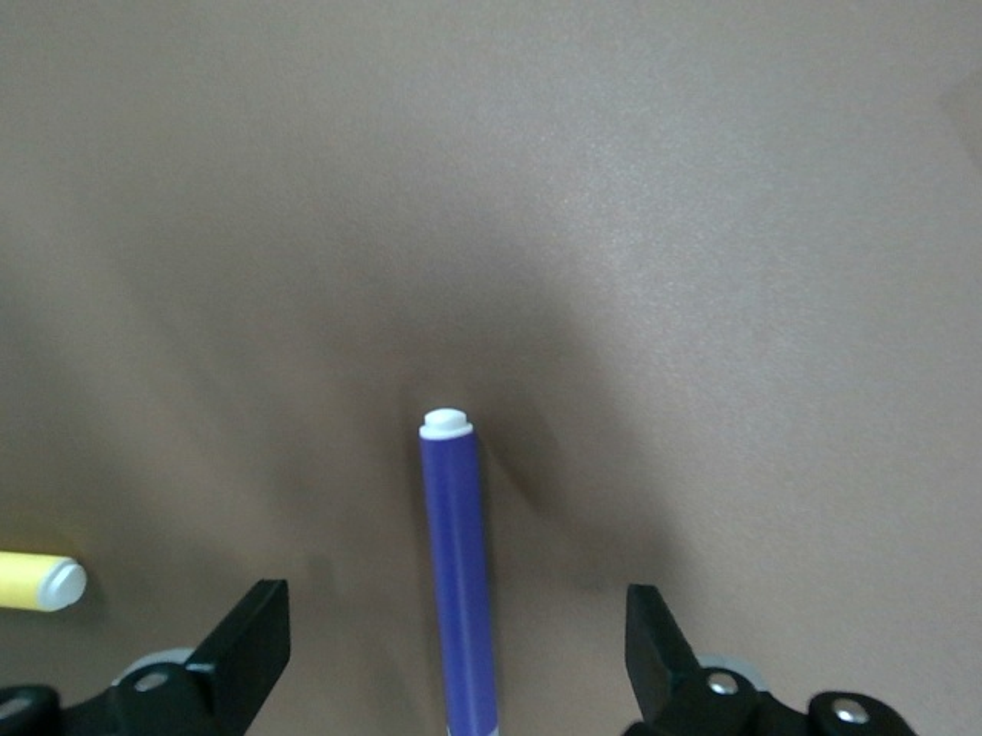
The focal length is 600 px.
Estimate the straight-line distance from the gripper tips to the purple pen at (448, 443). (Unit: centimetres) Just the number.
4.4
